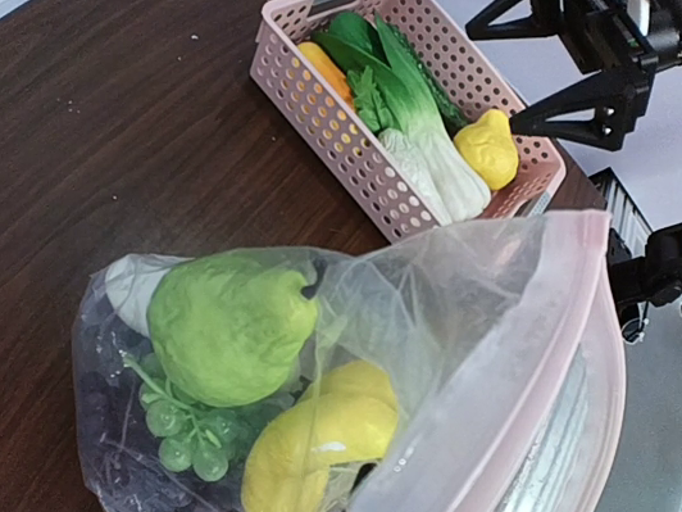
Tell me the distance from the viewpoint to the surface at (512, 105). 42.6 cm
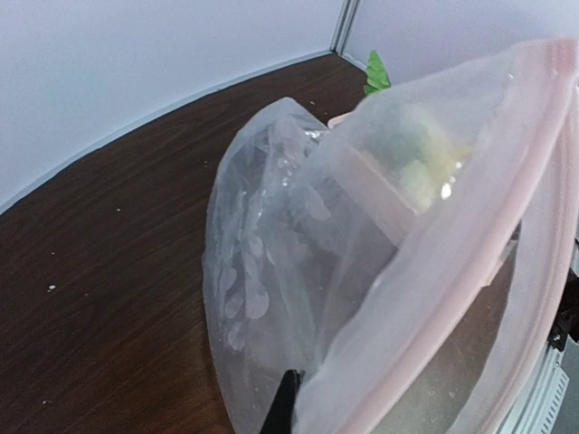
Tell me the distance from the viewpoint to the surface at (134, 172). 39.8 cm
